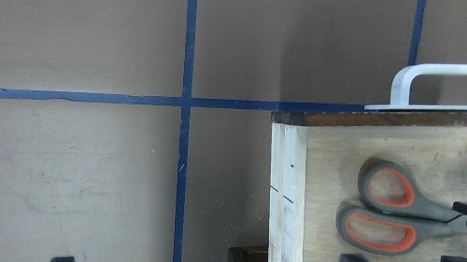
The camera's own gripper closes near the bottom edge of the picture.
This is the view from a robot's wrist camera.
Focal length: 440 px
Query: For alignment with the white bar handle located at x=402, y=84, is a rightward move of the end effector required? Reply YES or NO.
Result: YES
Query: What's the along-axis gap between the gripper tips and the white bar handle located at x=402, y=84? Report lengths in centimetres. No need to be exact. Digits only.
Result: 18
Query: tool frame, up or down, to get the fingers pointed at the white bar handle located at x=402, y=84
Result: up
